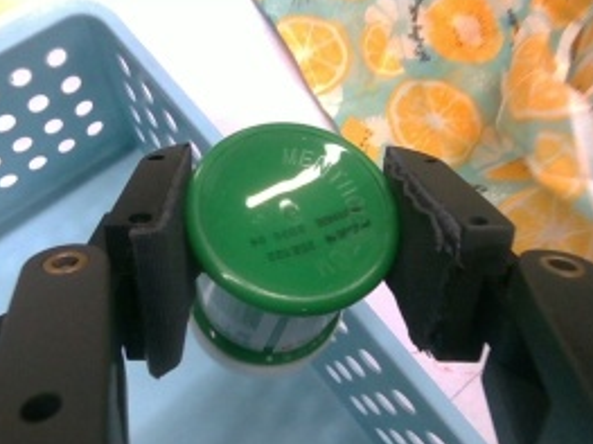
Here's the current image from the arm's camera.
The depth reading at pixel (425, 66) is 10.8 in.
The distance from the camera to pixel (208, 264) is 3.0 in.
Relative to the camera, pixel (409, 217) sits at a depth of 3.6 in.
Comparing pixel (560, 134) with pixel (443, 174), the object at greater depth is pixel (560, 134).
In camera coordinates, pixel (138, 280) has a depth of 2.9 in.
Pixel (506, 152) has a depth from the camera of 9.2 in.
